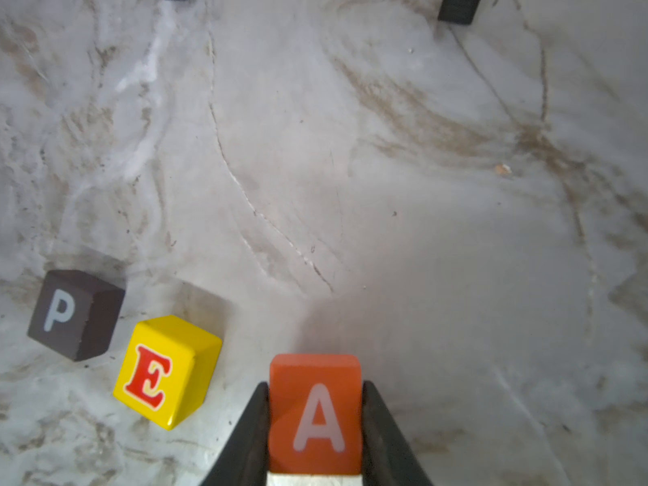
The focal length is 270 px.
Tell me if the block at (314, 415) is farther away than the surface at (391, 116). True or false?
false

